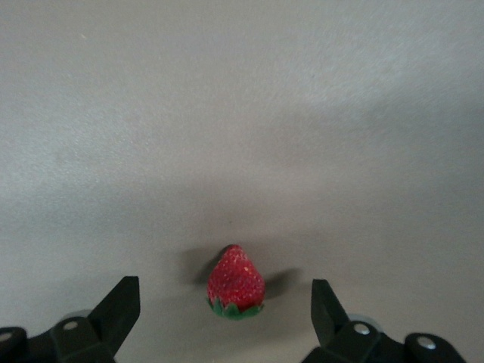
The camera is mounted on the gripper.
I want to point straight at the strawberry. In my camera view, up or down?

Up

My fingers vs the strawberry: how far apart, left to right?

0.006 m to the right

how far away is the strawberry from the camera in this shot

0.148 m

